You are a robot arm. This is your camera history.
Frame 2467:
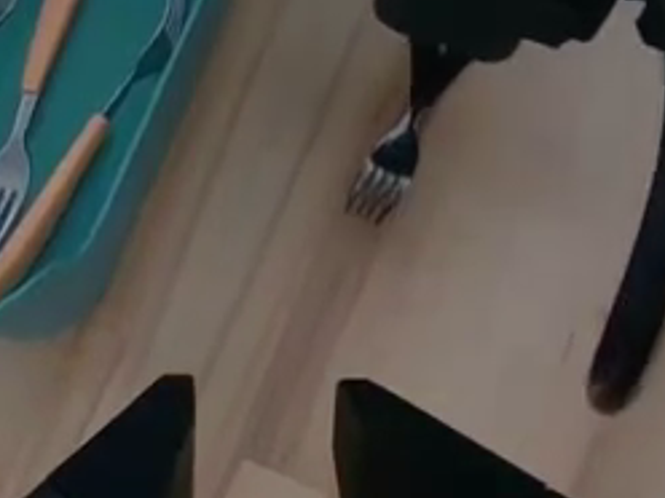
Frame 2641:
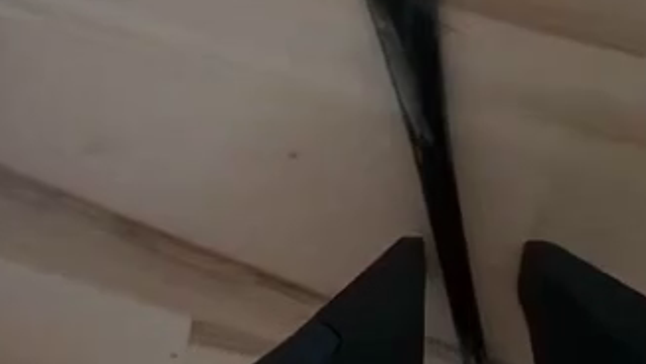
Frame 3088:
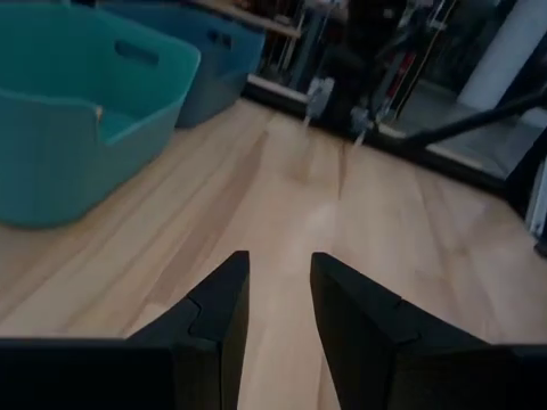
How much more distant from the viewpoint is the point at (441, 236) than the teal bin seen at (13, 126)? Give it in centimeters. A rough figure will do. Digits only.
30
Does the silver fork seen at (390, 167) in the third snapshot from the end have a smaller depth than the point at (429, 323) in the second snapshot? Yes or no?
no
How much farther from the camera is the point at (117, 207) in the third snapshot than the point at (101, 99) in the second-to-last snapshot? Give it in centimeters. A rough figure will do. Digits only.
22
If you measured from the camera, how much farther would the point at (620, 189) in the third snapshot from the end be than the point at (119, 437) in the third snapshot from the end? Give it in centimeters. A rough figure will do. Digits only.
33
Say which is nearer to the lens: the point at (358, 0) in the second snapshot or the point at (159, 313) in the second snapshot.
point at (358, 0) in the second snapshot
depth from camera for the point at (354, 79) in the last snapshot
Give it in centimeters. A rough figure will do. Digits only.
67
